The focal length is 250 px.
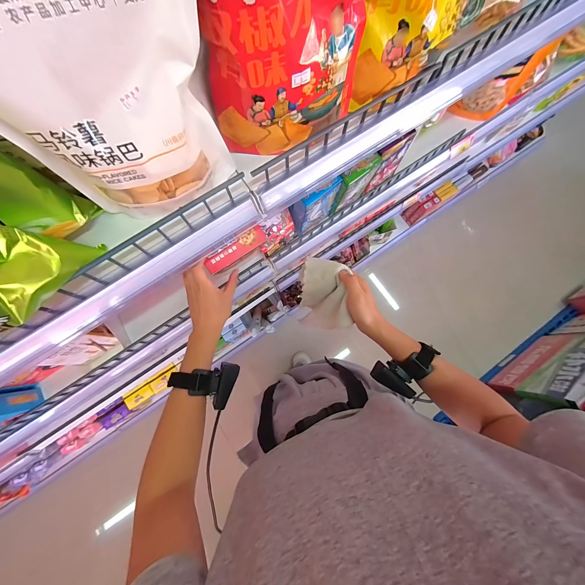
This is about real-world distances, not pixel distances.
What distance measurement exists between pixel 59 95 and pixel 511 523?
1.359ft

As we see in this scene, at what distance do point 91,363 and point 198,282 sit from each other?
379 millimetres

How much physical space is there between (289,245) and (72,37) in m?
0.448

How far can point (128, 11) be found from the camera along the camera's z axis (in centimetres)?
15.4

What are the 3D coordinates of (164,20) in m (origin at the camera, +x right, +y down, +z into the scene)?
(-0.085, -0.180, 0.164)

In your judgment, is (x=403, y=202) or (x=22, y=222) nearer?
(x=22, y=222)

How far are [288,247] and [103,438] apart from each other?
1.239m

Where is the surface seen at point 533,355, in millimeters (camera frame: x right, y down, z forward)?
(1194, 314, 1231)

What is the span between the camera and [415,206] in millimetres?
1202

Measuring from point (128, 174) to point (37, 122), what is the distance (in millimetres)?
62

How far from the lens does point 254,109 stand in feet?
0.856

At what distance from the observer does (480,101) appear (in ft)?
2.105

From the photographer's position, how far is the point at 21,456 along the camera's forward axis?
0.749 m

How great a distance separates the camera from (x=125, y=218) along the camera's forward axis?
328 mm

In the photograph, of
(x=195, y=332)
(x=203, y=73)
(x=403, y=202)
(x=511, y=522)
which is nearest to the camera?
(x=511, y=522)

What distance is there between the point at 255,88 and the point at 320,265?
24.3 cm

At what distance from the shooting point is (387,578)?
15.8 cm

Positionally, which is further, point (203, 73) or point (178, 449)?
point (178, 449)

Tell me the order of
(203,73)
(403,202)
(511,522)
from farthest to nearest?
1. (403,202)
2. (203,73)
3. (511,522)

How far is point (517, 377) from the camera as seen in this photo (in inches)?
45.30

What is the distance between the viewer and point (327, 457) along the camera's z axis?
0.260 metres

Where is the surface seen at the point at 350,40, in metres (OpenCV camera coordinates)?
(0.059, -0.256, 0.252)

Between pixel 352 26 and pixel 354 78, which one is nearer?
pixel 352 26
